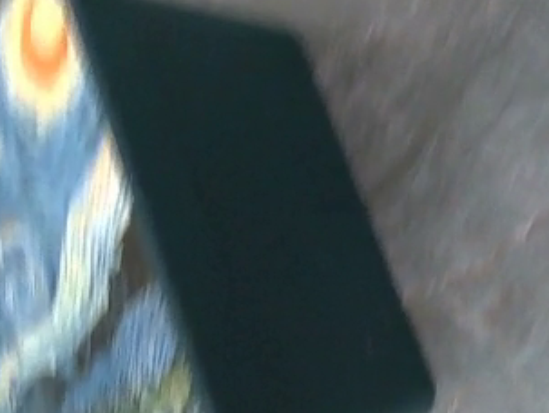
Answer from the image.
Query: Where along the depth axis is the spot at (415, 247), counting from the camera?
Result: roughly 184 mm
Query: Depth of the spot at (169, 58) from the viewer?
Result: roughly 162 mm
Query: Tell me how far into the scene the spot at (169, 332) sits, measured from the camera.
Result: roughly 135 mm
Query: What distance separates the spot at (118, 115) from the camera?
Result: roughly 146 mm
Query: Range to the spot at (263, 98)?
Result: roughly 181 mm
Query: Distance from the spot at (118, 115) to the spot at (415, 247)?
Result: roughly 83 mm
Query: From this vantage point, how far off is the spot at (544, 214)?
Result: roughly 159 mm
